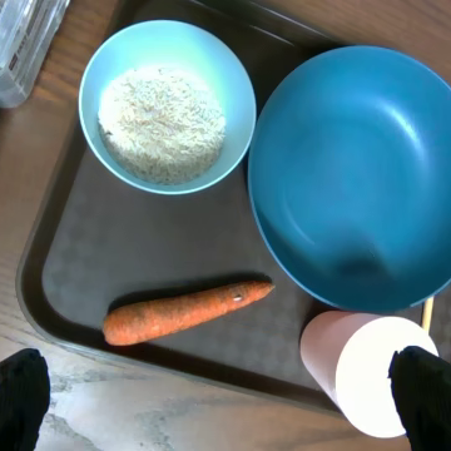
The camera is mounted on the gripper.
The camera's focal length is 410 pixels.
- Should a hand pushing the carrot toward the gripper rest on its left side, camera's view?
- Yes.
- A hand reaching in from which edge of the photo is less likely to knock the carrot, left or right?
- Right.
